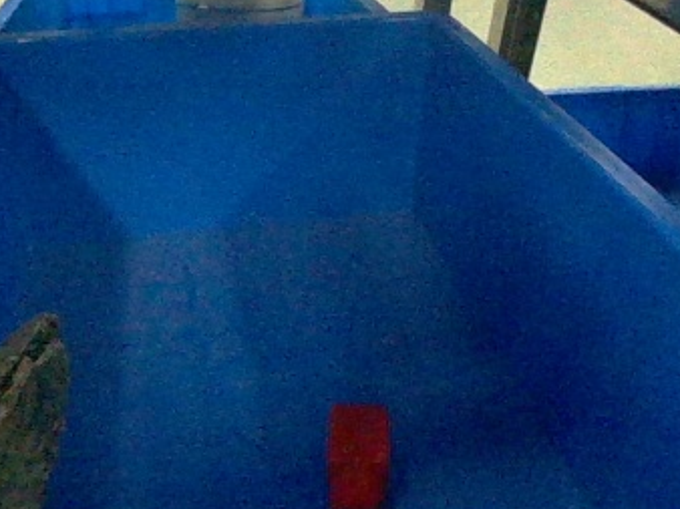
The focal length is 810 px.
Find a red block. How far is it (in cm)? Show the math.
Pixel: (359, 427)
Edge pixels: (328, 467), (389, 467)
Span in the image = 389 - 328 = 61 px
Actual span ≈ 3.0 cm
Distance = focal length × actual span / span in the image = 810 × 3.0 / 61 = 39.8 cm
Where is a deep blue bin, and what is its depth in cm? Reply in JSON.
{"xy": [282, 222], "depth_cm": 65.7}
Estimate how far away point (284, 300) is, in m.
0.575
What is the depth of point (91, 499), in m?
0.424
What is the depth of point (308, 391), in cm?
49.5
